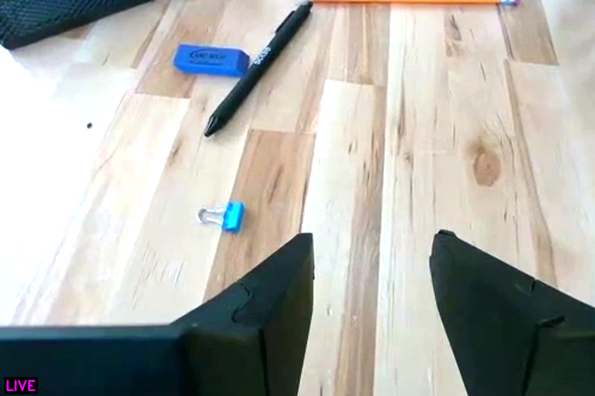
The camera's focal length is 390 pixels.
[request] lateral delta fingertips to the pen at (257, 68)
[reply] 0.069 m left
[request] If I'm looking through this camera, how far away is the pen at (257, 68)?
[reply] roughly 0.262 m
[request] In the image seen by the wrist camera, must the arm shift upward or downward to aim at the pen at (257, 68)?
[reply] up
